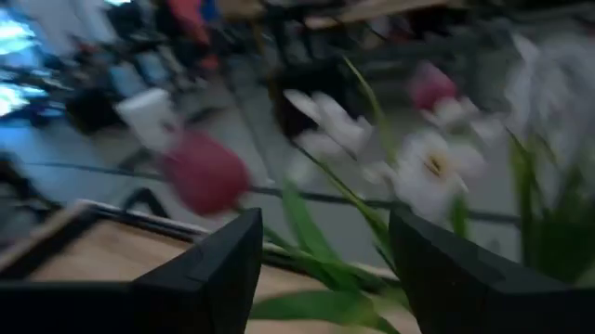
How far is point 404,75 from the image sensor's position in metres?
3.015

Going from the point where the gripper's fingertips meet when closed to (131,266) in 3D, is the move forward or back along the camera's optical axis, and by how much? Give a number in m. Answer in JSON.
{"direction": "forward", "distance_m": 0.439}

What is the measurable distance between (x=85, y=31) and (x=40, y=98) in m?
1.187

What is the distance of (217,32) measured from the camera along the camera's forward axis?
14.208 ft

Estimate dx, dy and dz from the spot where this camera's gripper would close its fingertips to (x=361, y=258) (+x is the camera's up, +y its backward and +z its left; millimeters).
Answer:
(-427, -1397, -293)

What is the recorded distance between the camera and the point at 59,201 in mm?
2812

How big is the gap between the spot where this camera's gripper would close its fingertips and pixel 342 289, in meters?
0.332

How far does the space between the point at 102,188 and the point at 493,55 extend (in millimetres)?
3988

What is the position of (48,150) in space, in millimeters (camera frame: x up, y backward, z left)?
(257, -4238, 3550)

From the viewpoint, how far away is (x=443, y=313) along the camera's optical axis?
73mm

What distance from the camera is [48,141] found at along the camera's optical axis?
4.587 meters

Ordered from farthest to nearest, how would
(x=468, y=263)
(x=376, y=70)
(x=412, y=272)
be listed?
(x=376, y=70) → (x=412, y=272) → (x=468, y=263)

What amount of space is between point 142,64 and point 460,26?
417.0 centimetres

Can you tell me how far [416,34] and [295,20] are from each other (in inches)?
44.07

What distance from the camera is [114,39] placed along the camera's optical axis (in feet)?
13.927

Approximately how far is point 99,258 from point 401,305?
22.36 inches

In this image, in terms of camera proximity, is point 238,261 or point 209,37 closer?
point 238,261

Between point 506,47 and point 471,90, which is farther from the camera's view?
point 506,47

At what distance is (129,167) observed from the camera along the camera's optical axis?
3060 mm

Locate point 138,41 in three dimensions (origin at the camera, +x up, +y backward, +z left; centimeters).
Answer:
(179.8, -422.8, 227.9)

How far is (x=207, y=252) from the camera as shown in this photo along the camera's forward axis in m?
0.071

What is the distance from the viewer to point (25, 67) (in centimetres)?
419.9

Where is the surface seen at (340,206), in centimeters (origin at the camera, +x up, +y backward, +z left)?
(-23.1, -186.7, -24.9)

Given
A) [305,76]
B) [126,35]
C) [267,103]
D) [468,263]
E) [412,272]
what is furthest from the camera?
[126,35]

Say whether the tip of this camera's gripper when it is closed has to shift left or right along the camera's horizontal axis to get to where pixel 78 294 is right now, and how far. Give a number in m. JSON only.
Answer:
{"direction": "left", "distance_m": 0.036}

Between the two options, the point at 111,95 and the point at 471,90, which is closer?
the point at 471,90
